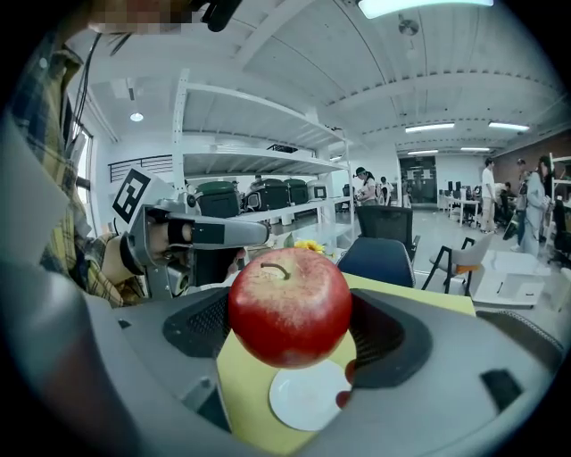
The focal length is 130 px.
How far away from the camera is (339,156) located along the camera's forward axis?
5.007 metres

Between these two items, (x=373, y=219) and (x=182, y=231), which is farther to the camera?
(x=373, y=219)

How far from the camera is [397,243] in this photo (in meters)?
0.634

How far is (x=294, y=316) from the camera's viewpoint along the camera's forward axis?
6.0 cm

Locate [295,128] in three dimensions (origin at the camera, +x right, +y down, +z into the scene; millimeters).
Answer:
(76, -1058, 1299)

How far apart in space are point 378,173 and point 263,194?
540.0 cm

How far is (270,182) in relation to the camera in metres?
1.012

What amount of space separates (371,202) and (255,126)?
2.176 metres

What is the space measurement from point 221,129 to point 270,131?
52.2 centimetres

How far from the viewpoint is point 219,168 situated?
104.5 centimetres

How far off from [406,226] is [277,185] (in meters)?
1.059

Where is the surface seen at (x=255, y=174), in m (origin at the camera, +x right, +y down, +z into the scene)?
(-0.377, -0.574, 1.449)

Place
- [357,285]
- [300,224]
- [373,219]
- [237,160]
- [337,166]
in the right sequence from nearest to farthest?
[357,285] < [237,160] < [373,219] < [337,166] < [300,224]

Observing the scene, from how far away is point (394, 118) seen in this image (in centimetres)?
230.5

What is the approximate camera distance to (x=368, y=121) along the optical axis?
271.8cm

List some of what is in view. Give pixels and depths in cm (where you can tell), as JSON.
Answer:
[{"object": "red apple", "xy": [290, 304], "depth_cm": 6.4}, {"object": "white plate", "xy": [309, 396]}]

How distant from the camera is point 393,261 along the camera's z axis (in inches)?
23.84
